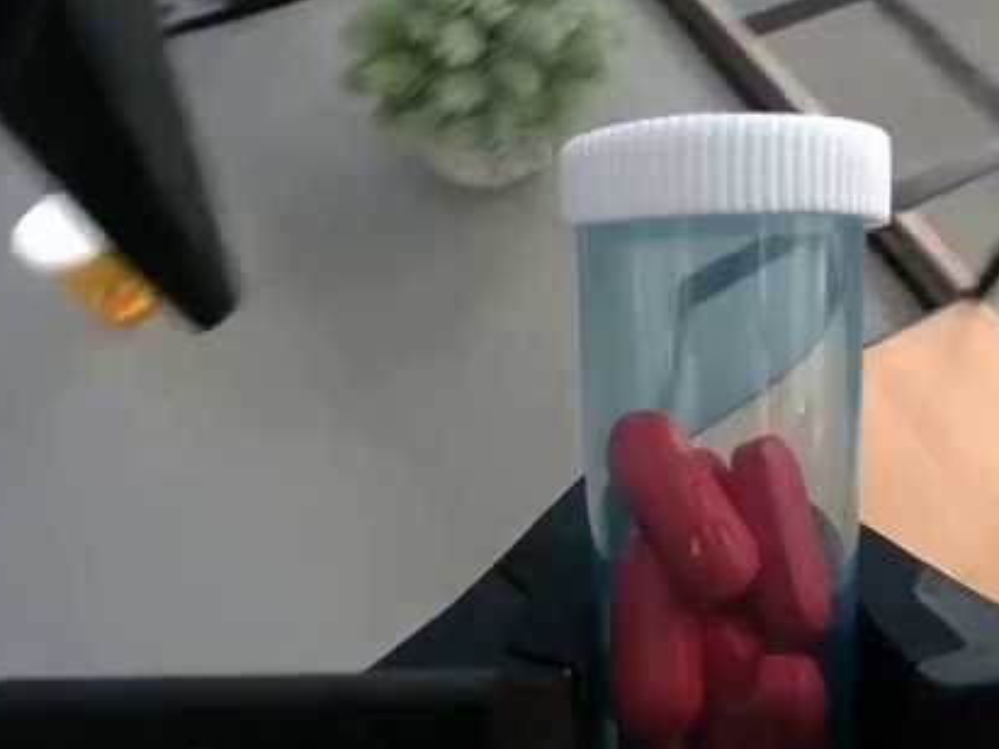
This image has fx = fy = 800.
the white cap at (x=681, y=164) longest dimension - 27mm
